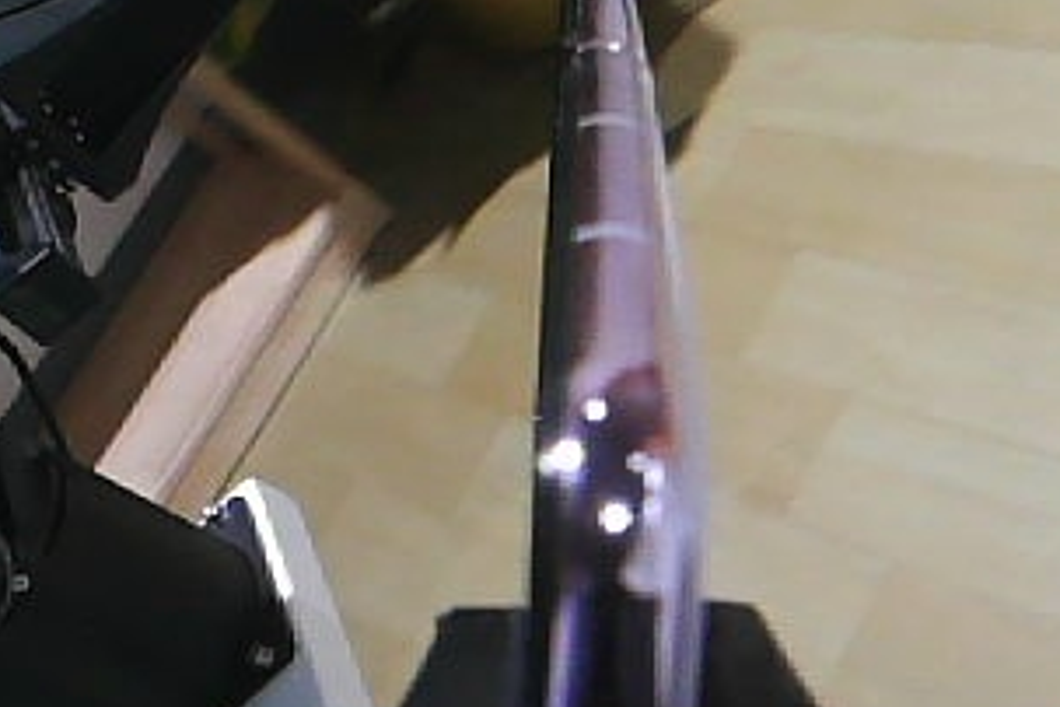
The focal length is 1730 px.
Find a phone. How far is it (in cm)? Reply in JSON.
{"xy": [617, 621], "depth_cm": 10.7}
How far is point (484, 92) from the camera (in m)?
2.093
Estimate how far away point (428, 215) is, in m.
2.033
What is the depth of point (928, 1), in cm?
171.9
